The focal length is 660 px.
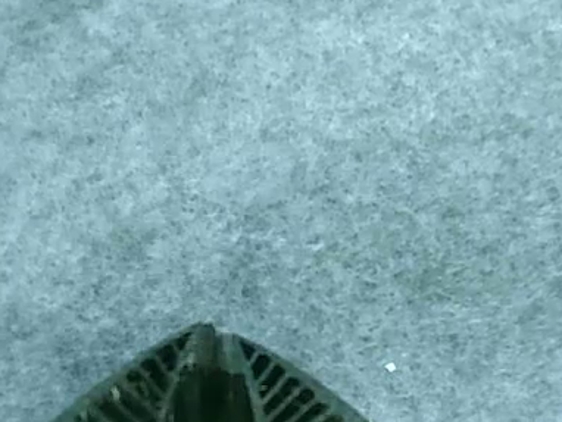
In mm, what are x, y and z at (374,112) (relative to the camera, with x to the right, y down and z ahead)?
(24, -26, 174)

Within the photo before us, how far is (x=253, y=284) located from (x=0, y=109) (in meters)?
0.078

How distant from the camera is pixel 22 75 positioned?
17.2 centimetres

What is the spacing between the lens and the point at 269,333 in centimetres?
15.3

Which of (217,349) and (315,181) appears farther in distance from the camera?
(315,181)

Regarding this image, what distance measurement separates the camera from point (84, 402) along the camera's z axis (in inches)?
3.94

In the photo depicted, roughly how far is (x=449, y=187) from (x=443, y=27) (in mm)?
48

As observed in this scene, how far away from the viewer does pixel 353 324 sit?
155mm

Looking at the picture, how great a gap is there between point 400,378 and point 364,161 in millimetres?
54

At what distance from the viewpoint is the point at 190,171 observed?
165 millimetres

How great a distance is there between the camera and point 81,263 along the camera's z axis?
15.5 centimetres

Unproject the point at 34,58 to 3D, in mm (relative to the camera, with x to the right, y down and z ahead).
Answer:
(-64, -40, 174)

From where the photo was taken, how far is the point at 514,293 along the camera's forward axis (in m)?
0.159

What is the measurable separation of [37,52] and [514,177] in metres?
0.127

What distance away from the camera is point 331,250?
160 millimetres

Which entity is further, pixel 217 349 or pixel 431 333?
pixel 431 333

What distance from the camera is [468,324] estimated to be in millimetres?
156

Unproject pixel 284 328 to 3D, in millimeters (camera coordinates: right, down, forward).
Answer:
(1, 27, 153)

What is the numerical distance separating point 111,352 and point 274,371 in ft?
0.176

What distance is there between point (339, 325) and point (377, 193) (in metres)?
0.035
